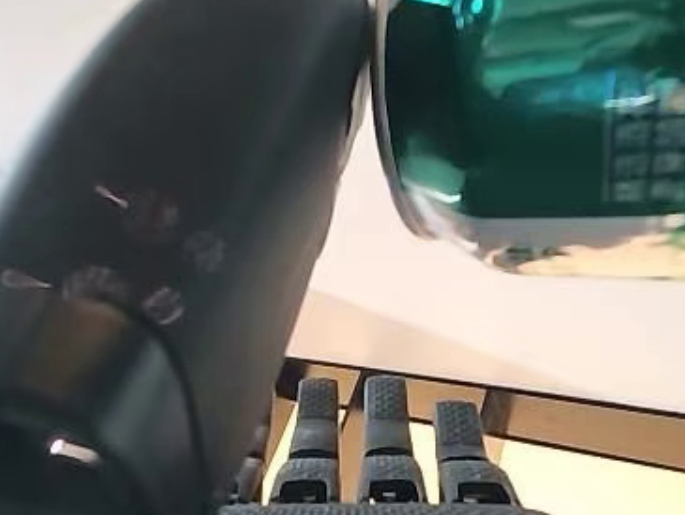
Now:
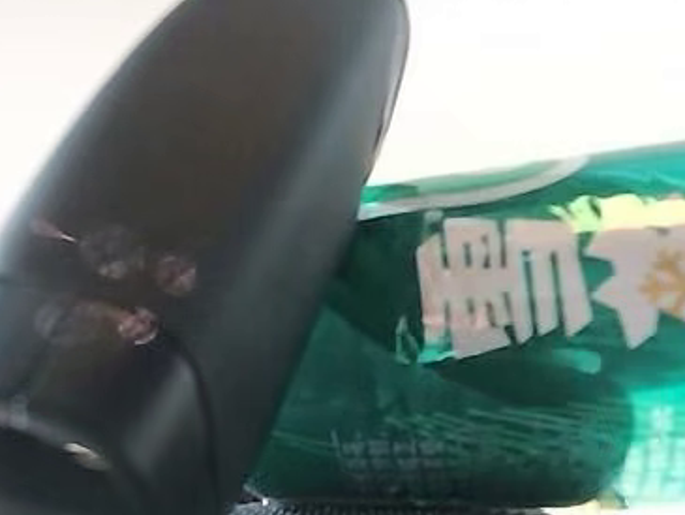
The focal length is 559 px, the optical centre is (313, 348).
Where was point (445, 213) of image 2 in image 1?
moved
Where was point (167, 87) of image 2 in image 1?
moved
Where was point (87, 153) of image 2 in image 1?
moved
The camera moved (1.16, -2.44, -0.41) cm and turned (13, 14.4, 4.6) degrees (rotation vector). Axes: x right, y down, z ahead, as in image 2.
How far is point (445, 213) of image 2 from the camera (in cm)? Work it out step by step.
In image 1: it moved, so can't triangulate
Depth by eye ≈ 7.7 cm
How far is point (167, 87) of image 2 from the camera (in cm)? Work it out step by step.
In image 1: it moved, so can't triangulate
Depth by eye ≈ 6.6 cm
